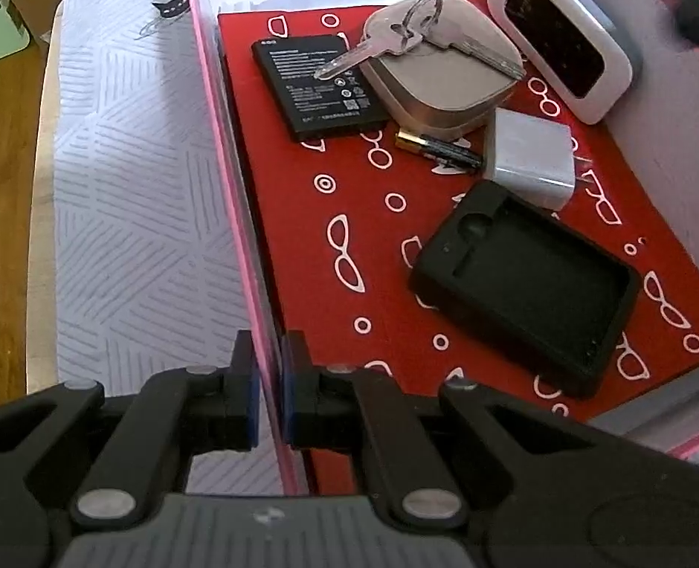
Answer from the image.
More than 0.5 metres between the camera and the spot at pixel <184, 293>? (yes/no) No
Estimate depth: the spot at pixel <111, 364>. 0.23 metres
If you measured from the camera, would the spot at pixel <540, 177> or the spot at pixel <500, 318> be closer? The spot at pixel <500, 318>
